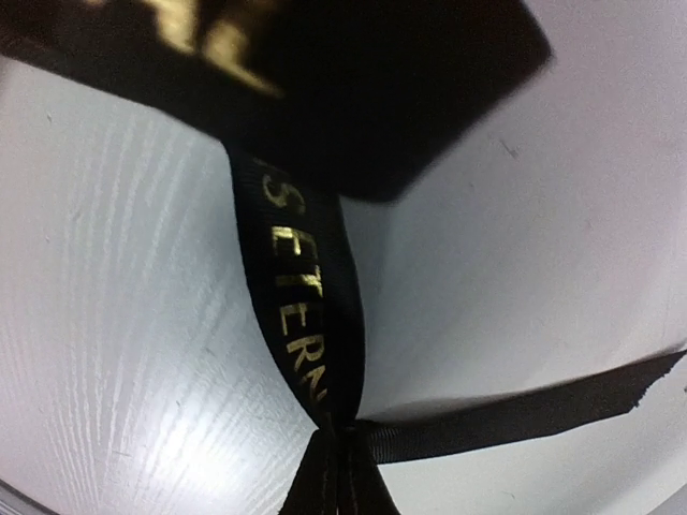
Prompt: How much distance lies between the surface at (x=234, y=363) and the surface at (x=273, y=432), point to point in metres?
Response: 0.029 m

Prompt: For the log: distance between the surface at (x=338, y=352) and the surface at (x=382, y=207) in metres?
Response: 0.034 m

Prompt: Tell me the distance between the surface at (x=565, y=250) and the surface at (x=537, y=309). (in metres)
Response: 0.016 m

